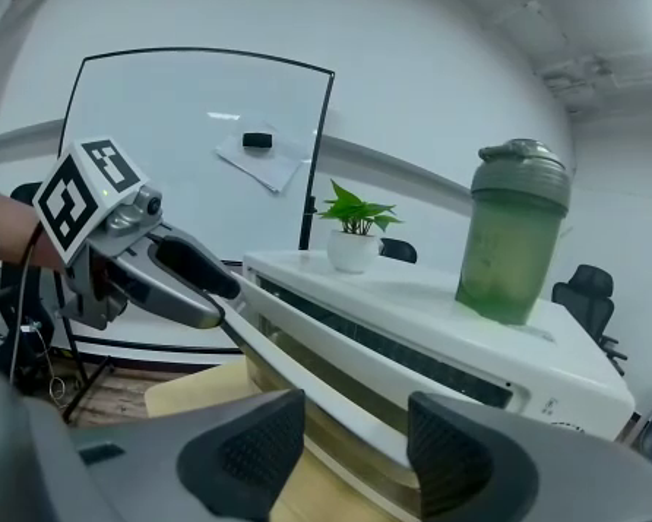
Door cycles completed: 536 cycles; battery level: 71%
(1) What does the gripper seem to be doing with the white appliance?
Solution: Opening or closing its door
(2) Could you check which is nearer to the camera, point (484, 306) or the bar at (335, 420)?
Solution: The bar at (335, 420).
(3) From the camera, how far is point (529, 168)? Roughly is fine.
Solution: Approx. 11 cm.
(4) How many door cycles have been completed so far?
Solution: 536 cycles
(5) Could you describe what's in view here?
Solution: A white appliance with its front door partly open stands in a white-walled room, with a potted plant and a green shaker bottle on top. A gripper carrying a black-and-white marker cube reaches in from the left, and two dark gripper fingers show at the bottom. Behind them are a whiteboard with paper on it and some black office chairs.
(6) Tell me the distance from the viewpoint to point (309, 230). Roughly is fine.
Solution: Approx. 98 cm.
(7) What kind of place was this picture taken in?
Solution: An indoor room, like an office or lab
